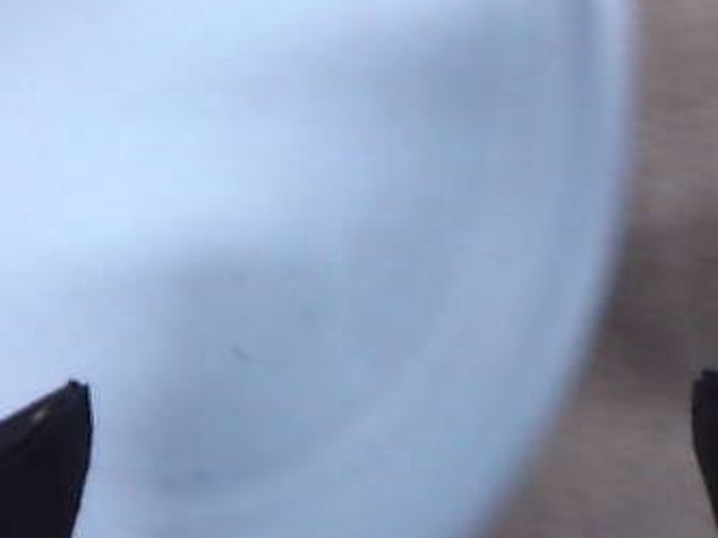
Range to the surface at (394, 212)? 189 mm
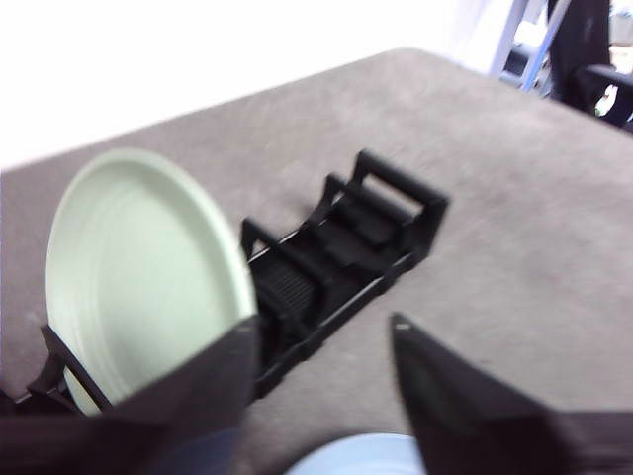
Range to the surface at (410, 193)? 461 mm
